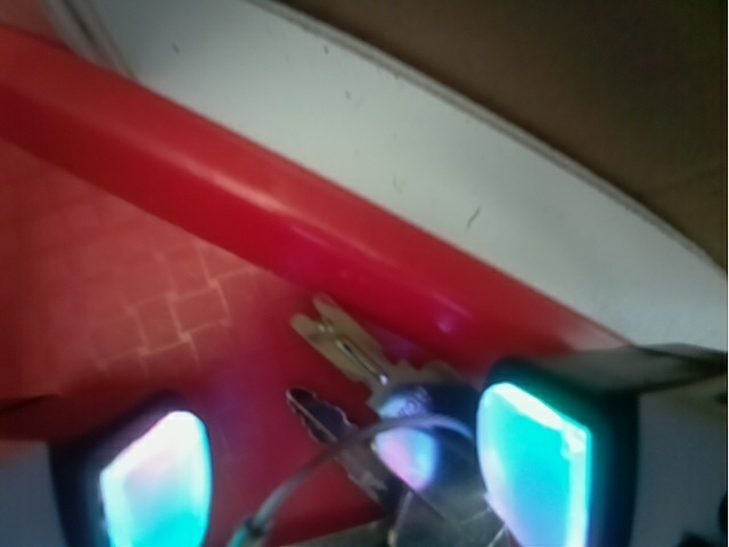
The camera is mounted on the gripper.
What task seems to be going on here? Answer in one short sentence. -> The gripper seems to be picking up or putting down some keys.
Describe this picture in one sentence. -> A blurry close-up shows metal keys lying on a red patterned surface between two glowing blue-green gripper fingers, with a raised red edge and a pale band beyond them.
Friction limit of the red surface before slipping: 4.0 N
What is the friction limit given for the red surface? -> 4.0 N
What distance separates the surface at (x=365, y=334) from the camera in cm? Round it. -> 7
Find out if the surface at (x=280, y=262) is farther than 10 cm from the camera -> no
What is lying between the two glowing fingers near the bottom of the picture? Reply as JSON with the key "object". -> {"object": "keys"}
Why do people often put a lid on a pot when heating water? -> A lid keeps heat in, so the water boils sooner.
